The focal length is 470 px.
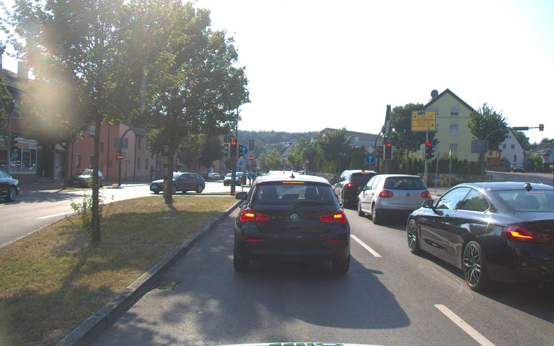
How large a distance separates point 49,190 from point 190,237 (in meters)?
26.5

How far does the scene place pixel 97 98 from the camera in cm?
745

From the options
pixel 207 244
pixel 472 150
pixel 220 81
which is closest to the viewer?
pixel 207 244

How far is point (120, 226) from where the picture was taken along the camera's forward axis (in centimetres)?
1135

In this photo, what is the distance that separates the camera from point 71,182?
37159 mm

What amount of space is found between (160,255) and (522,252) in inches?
211

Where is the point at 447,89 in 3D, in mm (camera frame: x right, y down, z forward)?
(25258, -11675, 71008)

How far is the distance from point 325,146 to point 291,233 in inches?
2245

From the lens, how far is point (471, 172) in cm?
5822

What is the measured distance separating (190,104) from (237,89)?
8.60 feet

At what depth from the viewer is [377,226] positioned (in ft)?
43.5

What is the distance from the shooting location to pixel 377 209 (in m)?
13.9

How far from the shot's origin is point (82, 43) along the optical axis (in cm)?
753

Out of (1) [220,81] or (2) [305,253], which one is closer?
(2) [305,253]

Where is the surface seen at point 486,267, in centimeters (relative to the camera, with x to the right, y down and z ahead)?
(261, 119, 595)

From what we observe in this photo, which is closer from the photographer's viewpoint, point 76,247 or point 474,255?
point 474,255

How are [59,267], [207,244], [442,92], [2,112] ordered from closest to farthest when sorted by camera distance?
[59,267]
[207,244]
[2,112]
[442,92]

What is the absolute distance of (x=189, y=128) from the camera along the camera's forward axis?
17120mm

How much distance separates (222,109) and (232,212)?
372 centimetres

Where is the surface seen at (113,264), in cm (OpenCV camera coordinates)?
(-244, 131, 676)

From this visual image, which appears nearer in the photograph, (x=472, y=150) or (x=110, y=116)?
(x=110, y=116)

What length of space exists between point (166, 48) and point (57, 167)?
3922 cm

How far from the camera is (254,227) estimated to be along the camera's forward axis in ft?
21.4
